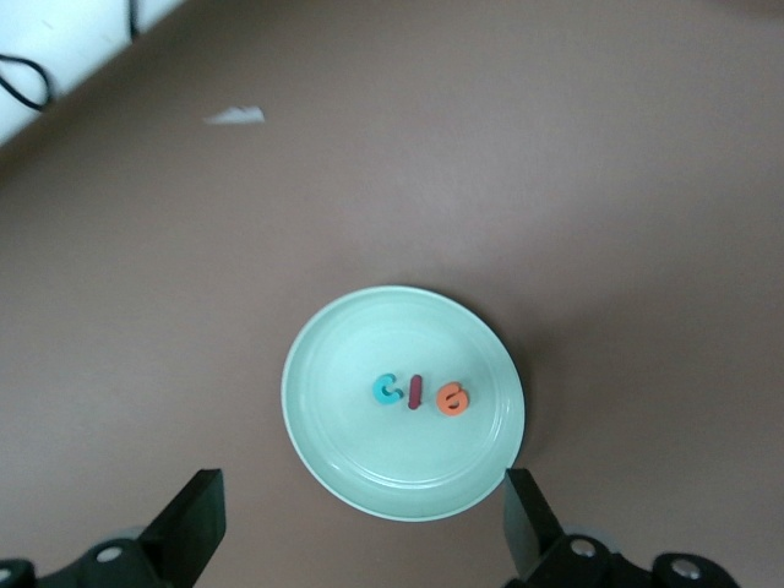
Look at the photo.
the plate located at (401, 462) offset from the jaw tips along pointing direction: 22.9 cm
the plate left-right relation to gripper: Right
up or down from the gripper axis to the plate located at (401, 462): Down
